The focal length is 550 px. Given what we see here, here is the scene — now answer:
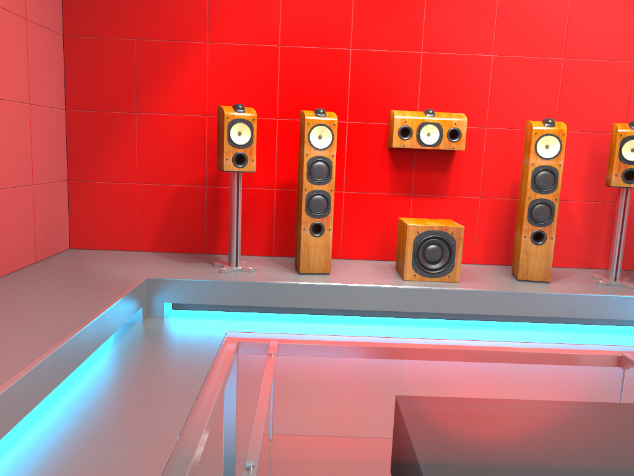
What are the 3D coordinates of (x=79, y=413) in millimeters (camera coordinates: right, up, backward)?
(-923, -680, -2134)

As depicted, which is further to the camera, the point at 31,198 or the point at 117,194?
the point at 117,194

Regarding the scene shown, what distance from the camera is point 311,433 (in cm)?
70

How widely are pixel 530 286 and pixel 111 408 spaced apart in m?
2.54

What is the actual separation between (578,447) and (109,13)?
399cm

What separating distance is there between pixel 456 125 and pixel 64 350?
2.75 meters

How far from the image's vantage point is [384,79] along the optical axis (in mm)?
3875

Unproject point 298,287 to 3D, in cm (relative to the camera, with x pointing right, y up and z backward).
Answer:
(-11, -30, -330)

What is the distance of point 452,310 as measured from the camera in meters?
3.33

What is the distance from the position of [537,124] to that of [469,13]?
971 mm

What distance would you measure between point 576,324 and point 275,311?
195 centimetres

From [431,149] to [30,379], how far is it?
296 cm

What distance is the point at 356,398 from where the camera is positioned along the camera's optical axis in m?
0.81

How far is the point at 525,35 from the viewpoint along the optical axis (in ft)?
12.6

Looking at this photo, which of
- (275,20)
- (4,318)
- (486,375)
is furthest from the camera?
(275,20)

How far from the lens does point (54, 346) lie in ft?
6.98

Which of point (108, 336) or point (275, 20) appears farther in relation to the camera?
point (275, 20)

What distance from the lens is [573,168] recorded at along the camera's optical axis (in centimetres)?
399

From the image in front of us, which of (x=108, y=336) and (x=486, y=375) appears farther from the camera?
(x=108, y=336)

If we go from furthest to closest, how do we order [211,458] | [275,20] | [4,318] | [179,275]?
[275,20] > [179,275] > [4,318] > [211,458]

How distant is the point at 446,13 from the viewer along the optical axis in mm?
3809

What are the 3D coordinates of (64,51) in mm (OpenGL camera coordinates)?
(-1760, 1299, -3820)

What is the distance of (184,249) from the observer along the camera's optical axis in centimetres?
405
